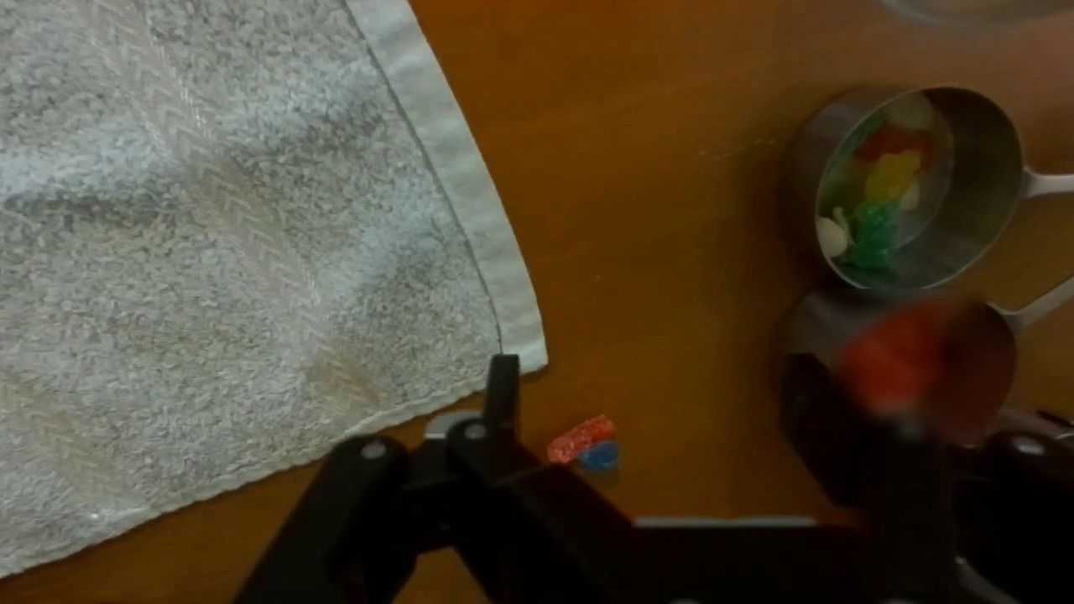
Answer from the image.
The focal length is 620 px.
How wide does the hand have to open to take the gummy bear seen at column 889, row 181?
14 mm
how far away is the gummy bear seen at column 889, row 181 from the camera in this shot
190 mm
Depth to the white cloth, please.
192 mm
